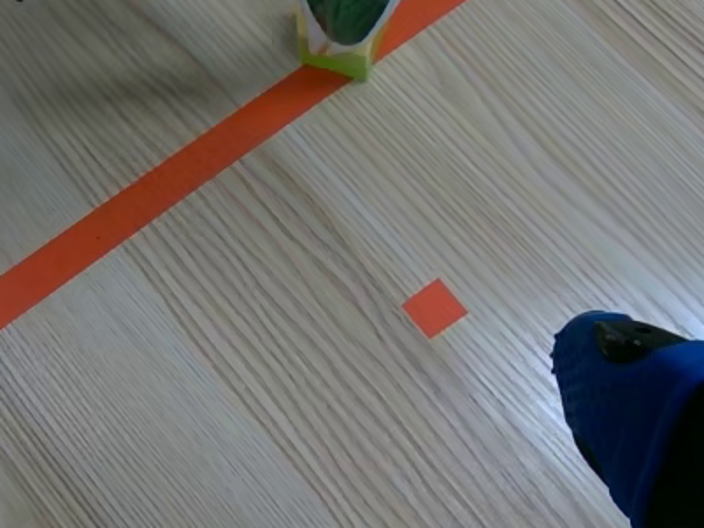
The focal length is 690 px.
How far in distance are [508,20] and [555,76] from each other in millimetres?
36

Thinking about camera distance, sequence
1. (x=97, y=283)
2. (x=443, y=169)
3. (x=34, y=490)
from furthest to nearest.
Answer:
1. (x=443, y=169)
2. (x=97, y=283)
3. (x=34, y=490)

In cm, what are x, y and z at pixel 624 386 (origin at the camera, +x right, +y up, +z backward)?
(3.6, -1.6, -9.1)

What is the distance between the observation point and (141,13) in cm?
33.3

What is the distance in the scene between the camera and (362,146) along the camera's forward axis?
31.1cm

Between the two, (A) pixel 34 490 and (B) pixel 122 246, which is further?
(B) pixel 122 246

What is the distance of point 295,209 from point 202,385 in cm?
8.5

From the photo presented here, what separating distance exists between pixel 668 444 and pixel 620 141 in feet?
0.840

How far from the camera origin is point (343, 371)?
27.6cm

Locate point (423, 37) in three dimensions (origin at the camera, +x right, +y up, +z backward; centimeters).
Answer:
(3.4, 10.6, -33.1)

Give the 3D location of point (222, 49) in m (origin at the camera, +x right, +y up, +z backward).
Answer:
(-0.061, 0.099, -0.326)

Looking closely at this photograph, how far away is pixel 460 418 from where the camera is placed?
0.270 metres

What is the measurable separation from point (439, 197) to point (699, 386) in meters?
0.228

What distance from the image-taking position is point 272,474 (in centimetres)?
26.1

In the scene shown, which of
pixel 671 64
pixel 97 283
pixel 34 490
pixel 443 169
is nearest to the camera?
pixel 34 490

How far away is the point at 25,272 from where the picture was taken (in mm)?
287

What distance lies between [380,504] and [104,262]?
152 millimetres

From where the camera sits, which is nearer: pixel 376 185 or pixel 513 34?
pixel 376 185

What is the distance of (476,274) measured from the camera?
0.955 ft

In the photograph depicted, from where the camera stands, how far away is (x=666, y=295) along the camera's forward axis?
0.290 metres

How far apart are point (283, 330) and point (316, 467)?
0.057 m

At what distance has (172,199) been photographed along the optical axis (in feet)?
0.984

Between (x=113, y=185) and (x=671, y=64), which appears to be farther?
(x=671, y=64)
